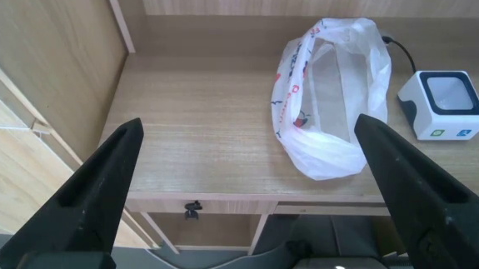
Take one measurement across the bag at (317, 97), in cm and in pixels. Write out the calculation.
Real size ≈ 19.1 cm
Edge pixels: (272, 93), (385, 103)
Size in pixels = sqrt((385 - 272)^2 + (103 - 93)^2) = 113 px
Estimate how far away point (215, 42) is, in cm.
63.5
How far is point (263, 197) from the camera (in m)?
0.439
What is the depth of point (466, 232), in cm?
7.1
